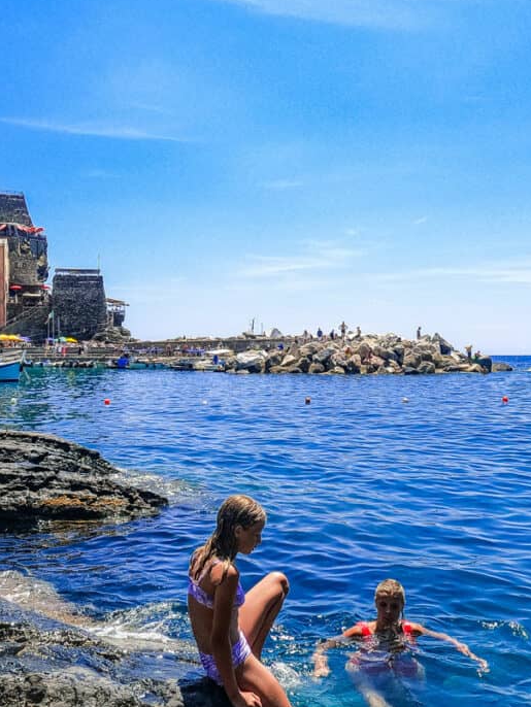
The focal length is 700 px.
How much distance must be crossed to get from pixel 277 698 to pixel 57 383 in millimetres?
48976

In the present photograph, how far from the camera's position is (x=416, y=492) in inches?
598

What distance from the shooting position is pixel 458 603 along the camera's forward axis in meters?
8.55

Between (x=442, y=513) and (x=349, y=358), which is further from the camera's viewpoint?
(x=349, y=358)

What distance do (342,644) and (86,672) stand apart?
10.0 feet

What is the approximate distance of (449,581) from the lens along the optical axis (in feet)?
30.6

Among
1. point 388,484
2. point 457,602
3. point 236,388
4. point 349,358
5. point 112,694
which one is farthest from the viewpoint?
point 349,358

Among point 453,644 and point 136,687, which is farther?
point 453,644

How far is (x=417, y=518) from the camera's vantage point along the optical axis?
1279 centimetres

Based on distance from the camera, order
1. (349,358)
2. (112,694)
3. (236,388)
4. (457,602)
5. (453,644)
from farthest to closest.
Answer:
(349,358)
(236,388)
(457,602)
(453,644)
(112,694)

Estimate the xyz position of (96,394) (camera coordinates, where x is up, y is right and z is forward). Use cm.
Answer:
(-256, -1046, 4283)

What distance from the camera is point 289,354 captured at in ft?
242

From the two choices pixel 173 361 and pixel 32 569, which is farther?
pixel 173 361

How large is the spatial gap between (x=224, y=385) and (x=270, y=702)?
49.3m

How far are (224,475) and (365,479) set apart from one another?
341 cm

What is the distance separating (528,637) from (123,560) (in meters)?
5.52

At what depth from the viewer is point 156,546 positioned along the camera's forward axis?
1089cm

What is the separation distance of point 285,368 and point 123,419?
41728 millimetres

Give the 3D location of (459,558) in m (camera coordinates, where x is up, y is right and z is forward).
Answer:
(-3.02, 2.84, 10.40)

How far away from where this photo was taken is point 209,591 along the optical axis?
437 cm

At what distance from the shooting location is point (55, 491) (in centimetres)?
1231

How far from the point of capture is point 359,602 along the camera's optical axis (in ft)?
28.3

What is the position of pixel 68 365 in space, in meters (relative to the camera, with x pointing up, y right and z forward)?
(-1.32, -20.89, 73.37)
